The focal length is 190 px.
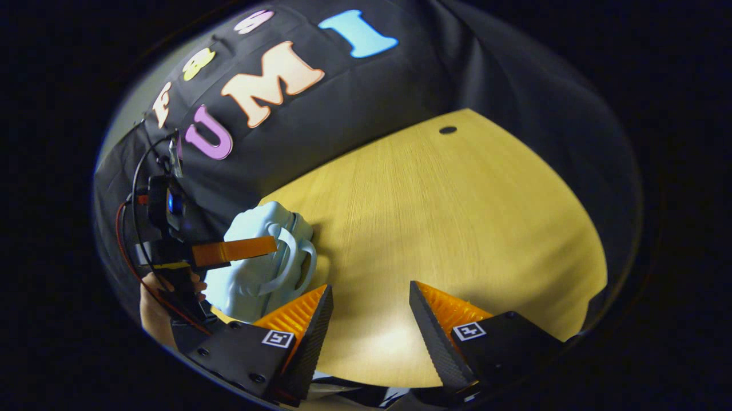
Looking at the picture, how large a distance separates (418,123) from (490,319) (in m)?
0.682

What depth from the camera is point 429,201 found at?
32.5 centimetres

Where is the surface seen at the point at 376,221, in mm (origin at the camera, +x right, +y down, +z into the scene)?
(21, 25, 362)

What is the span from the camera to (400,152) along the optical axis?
495 millimetres

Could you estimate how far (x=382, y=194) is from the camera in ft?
1.335

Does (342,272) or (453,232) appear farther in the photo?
(342,272)

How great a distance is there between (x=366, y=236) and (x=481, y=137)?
0.398m

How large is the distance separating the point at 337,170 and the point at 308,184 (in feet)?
0.457

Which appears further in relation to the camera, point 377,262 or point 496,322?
point 377,262

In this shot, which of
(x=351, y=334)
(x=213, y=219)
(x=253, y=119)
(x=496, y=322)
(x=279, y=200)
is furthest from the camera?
(x=213, y=219)

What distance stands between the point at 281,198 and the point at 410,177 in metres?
0.567

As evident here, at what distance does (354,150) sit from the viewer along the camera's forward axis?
0.667 metres

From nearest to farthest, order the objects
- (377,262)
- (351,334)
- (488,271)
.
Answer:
(488,271) < (351,334) < (377,262)

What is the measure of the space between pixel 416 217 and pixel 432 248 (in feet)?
0.248

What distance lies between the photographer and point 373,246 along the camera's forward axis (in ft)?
1.058

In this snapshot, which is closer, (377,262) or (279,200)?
(377,262)

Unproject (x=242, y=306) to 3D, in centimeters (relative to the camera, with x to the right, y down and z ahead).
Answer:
(-19.2, 17.1, 20.0)

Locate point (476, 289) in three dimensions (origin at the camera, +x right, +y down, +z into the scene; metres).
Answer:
(0.143, 0.115, 0.184)

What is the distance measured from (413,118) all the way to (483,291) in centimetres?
63.2

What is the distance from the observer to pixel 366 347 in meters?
0.194

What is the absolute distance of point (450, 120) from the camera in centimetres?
49.2

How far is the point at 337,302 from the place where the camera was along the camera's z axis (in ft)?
0.907

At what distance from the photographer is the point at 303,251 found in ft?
1.241
